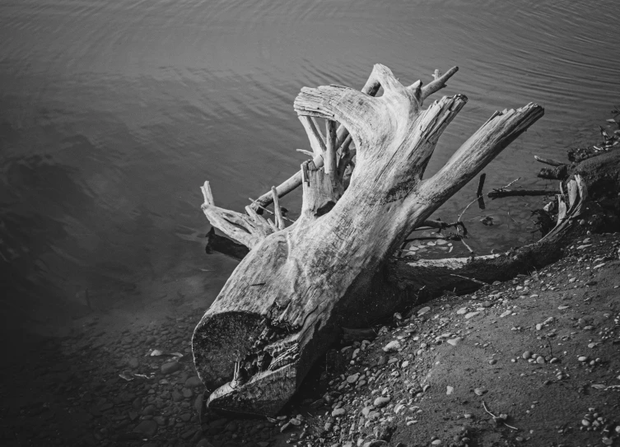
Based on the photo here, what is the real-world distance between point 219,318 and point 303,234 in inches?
46.7

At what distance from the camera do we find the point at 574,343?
3.95m

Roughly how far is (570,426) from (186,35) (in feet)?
42.5

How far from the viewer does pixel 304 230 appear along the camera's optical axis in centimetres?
514

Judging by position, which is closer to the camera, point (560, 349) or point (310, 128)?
point (560, 349)

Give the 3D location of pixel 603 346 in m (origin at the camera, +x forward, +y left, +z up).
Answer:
(3.83, -2.11, -0.88)

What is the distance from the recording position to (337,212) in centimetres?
501

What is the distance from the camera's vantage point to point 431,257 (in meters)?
6.48

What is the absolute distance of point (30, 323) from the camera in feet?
20.2

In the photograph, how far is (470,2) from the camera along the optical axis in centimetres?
1591

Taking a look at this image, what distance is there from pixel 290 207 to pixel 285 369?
389 cm

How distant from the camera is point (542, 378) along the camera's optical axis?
3770mm

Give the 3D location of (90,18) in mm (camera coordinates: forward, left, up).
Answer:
(14375, 5928, 5529)

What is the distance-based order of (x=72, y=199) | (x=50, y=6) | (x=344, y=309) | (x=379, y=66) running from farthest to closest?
(x=50, y=6) > (x=72, y=199) > (x=379, y=66) > (x=344, y=309)

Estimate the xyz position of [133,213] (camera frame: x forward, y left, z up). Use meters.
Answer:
(8.06, 2.67, 0.15)

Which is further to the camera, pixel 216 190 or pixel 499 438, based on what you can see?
pixel 216 190

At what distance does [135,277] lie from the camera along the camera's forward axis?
6754mm

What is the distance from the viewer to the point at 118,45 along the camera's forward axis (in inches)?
519

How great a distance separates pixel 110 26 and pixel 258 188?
839 cm

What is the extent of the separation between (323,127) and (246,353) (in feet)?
21.6

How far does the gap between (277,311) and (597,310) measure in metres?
2.55

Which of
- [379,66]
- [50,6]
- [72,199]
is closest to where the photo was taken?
[379,66]

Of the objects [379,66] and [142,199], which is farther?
[142,199]
